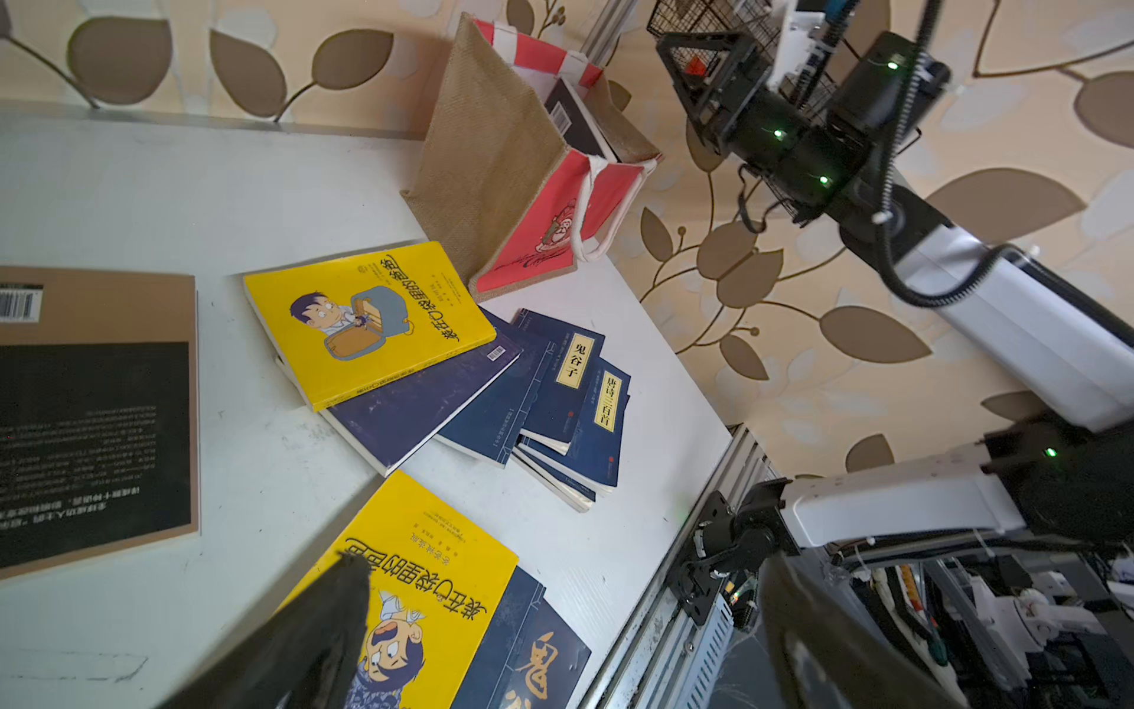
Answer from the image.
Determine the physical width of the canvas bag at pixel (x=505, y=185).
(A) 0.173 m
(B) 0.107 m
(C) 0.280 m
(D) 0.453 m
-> C
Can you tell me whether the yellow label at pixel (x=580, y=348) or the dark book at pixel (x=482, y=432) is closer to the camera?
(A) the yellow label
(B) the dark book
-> B
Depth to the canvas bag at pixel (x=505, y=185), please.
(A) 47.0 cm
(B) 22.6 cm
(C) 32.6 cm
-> A
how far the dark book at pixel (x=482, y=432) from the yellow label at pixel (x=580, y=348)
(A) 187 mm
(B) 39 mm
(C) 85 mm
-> A
